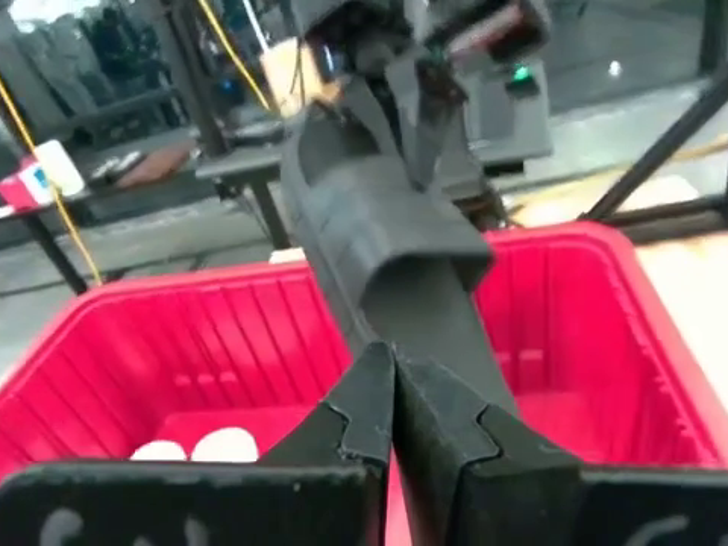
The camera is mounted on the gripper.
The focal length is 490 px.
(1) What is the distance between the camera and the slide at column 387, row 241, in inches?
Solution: Approx. 10.3 inches.
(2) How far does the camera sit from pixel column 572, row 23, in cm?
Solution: Approx. 308.9 centimeters.
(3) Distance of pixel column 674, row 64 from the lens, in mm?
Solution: Approx. 3153 millimeters.
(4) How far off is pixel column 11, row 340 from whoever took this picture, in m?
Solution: Approx. 2.686 meters.
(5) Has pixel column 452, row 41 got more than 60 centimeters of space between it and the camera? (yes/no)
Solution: No.
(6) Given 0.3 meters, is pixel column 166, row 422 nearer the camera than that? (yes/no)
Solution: No.
